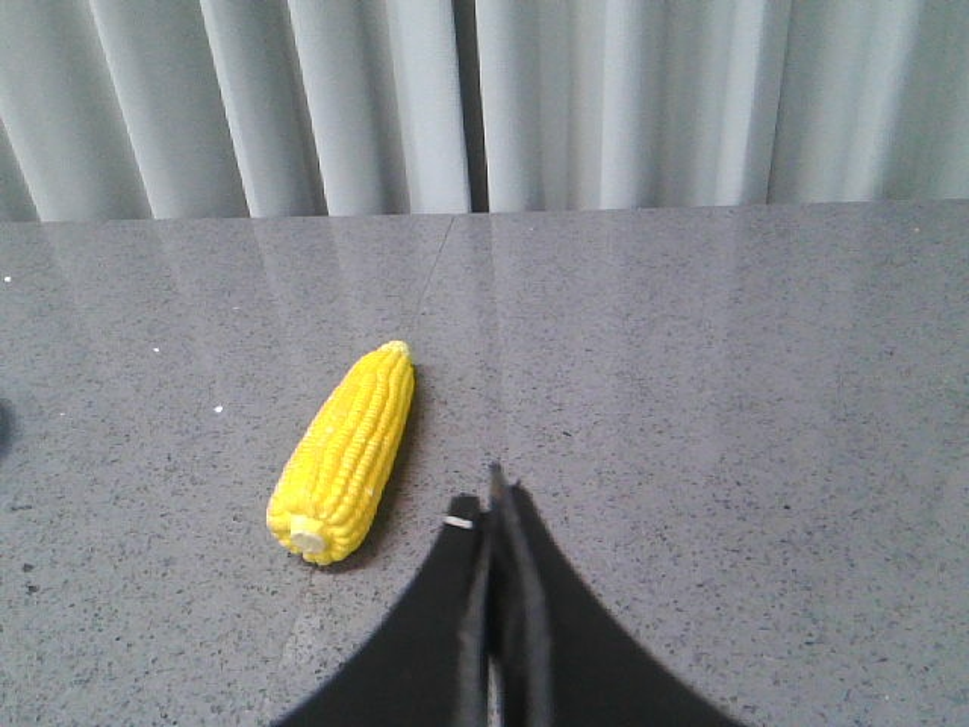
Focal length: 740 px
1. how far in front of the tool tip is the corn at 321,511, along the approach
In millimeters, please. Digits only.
204
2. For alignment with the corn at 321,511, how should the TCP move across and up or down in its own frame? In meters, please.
left by 0.079, down by 0.125
